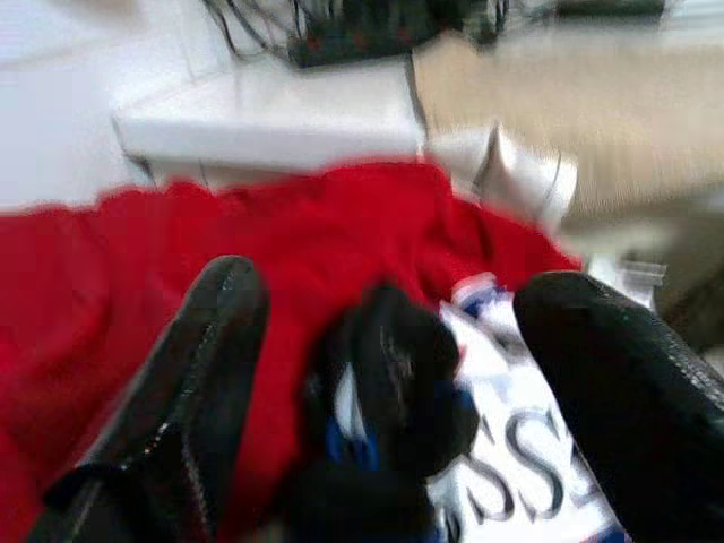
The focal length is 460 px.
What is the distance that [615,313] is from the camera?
74 mm

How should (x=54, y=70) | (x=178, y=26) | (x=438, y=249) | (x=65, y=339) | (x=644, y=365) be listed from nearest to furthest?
(x=644, y=365) < (x=65, y=339) < (x=438, y=249) < (x=54, y=70) < (x=178, y=26)

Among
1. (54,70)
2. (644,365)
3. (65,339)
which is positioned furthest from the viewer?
(54,70)

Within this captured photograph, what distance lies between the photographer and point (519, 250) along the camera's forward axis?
0.844 feet

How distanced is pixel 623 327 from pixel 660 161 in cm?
29.3

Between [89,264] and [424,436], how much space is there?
16.5 centimetres

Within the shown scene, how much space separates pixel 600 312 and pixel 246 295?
62 millimetres

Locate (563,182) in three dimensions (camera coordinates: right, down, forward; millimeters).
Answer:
(126, -51, 277)

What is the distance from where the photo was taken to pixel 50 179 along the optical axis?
0.341 metres

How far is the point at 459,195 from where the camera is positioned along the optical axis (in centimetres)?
27.0

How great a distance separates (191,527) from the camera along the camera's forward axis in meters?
0.062

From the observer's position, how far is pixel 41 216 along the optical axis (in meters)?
0.235

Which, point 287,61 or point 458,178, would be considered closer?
point 458,178

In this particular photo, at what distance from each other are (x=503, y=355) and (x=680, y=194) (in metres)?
0.189

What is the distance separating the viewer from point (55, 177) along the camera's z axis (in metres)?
0.345

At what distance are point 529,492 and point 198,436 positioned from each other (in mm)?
120

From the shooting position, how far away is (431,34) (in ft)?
1.691

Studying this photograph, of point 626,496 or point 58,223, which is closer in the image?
point 626,496

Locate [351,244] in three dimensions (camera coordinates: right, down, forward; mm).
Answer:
(-3, -9, 199)

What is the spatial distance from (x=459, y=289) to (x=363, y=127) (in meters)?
0.216

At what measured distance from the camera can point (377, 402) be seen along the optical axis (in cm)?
13.7

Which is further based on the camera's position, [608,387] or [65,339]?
[65,339]

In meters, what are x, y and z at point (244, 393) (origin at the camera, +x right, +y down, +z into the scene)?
(-0.020, 0.023, 0.083)
